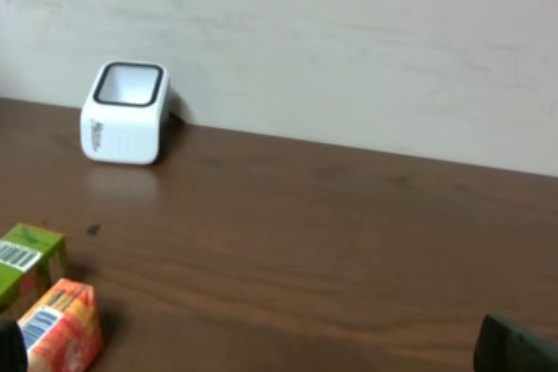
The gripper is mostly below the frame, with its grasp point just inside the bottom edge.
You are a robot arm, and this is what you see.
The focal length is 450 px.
the orange carton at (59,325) or the white scanner nearest fingertips - the orange carton
